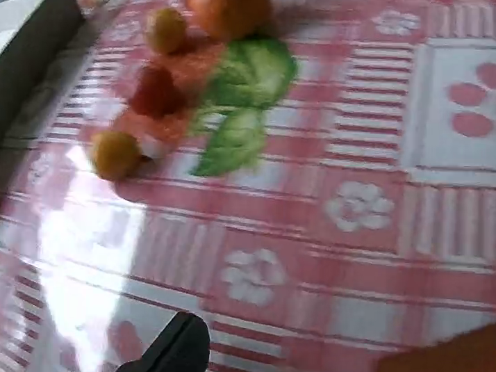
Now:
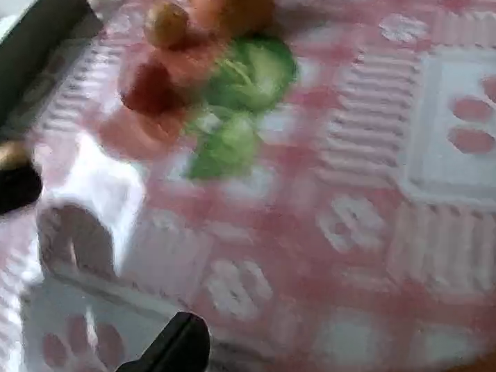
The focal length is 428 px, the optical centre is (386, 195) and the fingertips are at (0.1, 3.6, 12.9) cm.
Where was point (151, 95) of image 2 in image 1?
[154, 98]
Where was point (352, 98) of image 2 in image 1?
[352, 90]
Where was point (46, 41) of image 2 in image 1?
[43, 53]
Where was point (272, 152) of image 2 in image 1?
[278, 146]
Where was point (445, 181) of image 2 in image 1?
[447, 163]
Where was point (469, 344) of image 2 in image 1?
[480, 314]
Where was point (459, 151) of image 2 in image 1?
[459, 135]
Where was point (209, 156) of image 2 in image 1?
[216, 153]
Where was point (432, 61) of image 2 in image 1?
[427, 52]
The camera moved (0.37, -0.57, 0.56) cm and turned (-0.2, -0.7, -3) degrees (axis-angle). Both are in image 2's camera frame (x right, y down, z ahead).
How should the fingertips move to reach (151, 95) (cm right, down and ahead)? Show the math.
Same point in image 1: (154, 98)
Lens distortion: too large to triangulate
Depth ≈ 15.2 cm
Right of the camera ≈ -9.6 cm
Down from the camera ≈ -4.1 cm
From the fingertips = (right, down, depth) - fingertips = (-9.6, -4.1, 15.2) - (0.1, 3.6, 12.9) = (-9.7, -7.7, 2.3) cm
Would closing now pinch that exact spot? no
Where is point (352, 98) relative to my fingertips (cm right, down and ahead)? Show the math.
Same point in image 1: (352, 90)
Lens distortion: small
With the camera's turn undone = (352, 90) rotated by (0.2, 0.7, 3) degrees = (363, 87)
Disparity in x = 363 - 352 = 11 px
Pixels from centre = 363 - 386 = -23 px
Depth = (focal length × move right - pixels from centre × move ahead) / disparity = (428 × 0.37 - (-23) × 0.56) / 11 = (158.36 - (-12.88)) / 11 = 171.24 / 11 = 15.6 cm
Right of the camera = (x - centre x) × depth / focal length = (352 - 386) × 15.6 / 428 = -1.2 cm
Down from the camera = (y - centre y) × depth / focal length = (98 - 195) × 15.6 / 428 = -3.5 cm
From the fingertips = (right, down, depth) - fingertips = (-1.2, -3.5, 15.6) - (0.1, 3.6, 12.9) = (-1.3, -7.1, 2.7) cm
Would closing now pinch that exact spot? no
